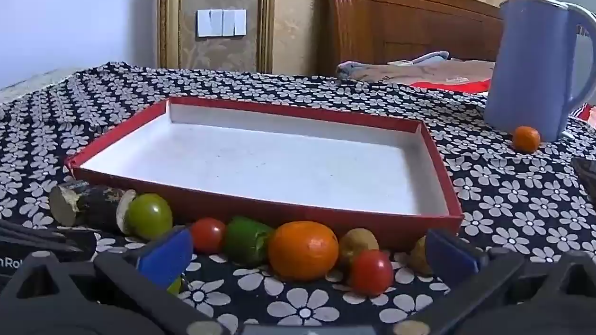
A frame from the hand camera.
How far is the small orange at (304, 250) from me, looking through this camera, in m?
0.203 m.
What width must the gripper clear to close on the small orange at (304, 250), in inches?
1.7 in.
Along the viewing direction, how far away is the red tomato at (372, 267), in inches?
7.6 in.
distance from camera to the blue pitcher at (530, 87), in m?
0.480 m.
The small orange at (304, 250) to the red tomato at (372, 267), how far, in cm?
4.2 cm.
